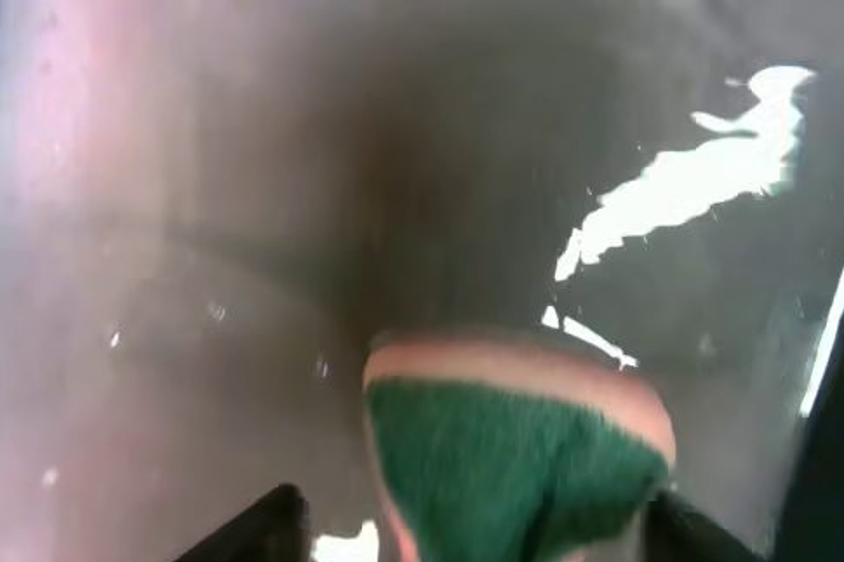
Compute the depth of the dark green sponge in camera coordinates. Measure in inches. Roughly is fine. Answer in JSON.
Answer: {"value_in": 3}
